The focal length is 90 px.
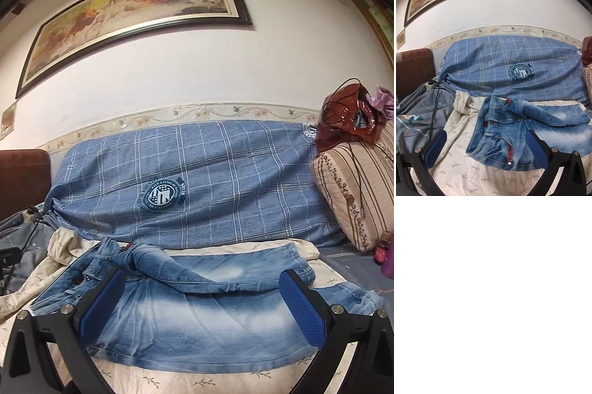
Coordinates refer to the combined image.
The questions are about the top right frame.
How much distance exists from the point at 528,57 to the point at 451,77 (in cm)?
48.9

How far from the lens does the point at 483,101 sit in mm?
529

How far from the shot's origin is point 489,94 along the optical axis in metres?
0.553

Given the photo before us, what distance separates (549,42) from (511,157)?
2.356 ft

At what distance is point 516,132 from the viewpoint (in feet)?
1.007

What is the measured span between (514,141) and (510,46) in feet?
1.748

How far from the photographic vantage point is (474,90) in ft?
1.822

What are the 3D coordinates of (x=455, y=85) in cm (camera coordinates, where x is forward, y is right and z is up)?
(55.6, -24.4, 8.1)

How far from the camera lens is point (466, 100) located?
44.6cm

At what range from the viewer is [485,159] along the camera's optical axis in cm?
22.1

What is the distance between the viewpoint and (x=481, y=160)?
21.7cm

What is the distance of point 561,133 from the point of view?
27.8cm

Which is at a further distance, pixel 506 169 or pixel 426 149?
pixel 506 169

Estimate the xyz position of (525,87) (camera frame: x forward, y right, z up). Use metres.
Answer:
(0.512, 0.180, 0.061)

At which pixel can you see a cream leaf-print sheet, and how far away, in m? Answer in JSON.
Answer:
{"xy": [461, 169], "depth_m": 0.207}

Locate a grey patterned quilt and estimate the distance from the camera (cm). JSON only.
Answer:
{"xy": [415, 120], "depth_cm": 25.6}

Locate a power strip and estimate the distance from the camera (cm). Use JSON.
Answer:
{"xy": [431, 84], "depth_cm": 50.8}

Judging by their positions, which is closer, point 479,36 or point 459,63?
point 459,63

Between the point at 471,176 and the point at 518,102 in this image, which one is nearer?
the point at 471,176

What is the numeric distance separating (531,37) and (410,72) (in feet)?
3.280
